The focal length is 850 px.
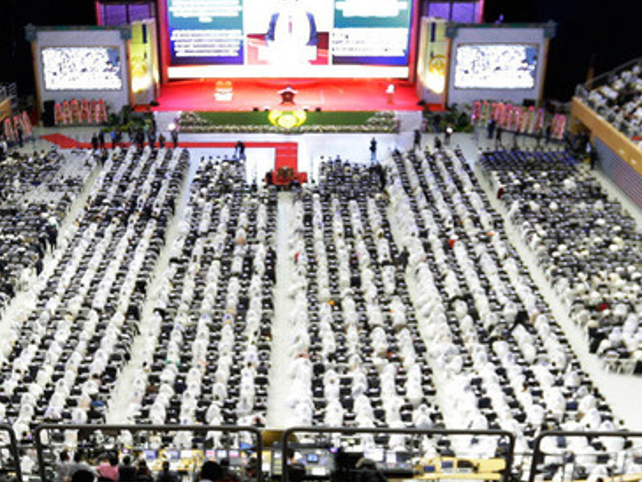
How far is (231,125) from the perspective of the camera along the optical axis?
34.6 meters

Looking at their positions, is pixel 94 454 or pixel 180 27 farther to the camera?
pixel 180 27

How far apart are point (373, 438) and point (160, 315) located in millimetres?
8003

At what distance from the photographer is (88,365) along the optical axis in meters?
17.4

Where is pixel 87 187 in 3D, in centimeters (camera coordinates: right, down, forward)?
(-806, -183, 2867)

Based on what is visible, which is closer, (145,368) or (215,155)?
(145,368)

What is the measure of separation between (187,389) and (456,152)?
18433 millimetres

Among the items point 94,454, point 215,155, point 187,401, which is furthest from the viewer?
point 215,155

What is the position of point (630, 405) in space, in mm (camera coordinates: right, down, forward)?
(6141, 3290, 17138)

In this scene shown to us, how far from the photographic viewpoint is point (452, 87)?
35.4 metres

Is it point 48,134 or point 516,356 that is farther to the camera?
point 48,134

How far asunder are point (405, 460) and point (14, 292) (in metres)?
11.8

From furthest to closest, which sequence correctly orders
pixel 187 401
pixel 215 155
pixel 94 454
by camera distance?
pixel 215 155
pixel 187 401
pixel 94 454

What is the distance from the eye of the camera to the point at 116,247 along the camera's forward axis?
23724mm

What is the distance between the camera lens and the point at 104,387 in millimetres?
16655

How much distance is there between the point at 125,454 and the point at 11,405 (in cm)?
374

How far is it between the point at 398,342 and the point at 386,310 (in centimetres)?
155

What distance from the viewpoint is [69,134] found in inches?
1347

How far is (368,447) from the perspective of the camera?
1464 centimetres

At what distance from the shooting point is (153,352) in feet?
58.7

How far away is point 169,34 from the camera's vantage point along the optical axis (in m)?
37.3

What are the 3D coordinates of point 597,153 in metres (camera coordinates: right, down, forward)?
(10.02, -3.17, 31.45)

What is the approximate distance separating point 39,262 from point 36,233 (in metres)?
1.99
